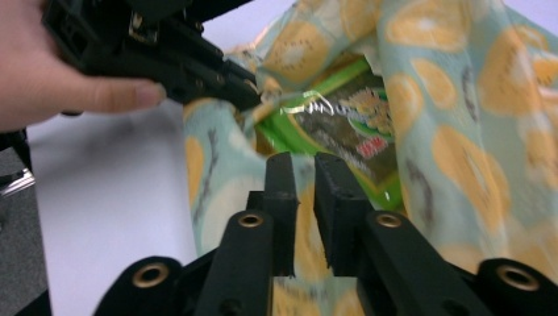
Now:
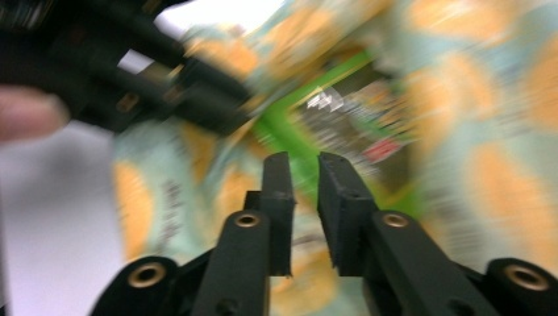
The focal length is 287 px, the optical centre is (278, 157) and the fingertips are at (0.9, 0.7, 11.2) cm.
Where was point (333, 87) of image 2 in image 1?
[332, 93]
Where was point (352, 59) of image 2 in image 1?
[347, 69]
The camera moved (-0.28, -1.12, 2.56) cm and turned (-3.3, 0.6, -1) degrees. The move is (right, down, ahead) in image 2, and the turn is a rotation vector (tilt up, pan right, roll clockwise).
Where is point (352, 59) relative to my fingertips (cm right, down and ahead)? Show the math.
In image 1: (347, 69)
Lens distortion: small
Corrected for the turn = (347, 69) rotated by (3.3, -0.6, 1) degrees = (347, 52)
Disparity in y = 52 - 59 = -7 px, too small to triangulate
Estimated depth ≈ 19.8 cm
Right of the camera = (x - centre x) × depth / focal length = (352 - 278) × 19.8 / 287 = 5.1 cm
Down from the camera = (y - centre y) × depth / focal length = (59 - 157) × 19.8 / 287 = -6.8 cm
From the fingertips = (right, down, depth) - fingertips = (5.1, -6.8, 19.8) - (0.9, 0.7, 11.2) = (4.2, -7.5, 8.6) cm
Between the fingers? no
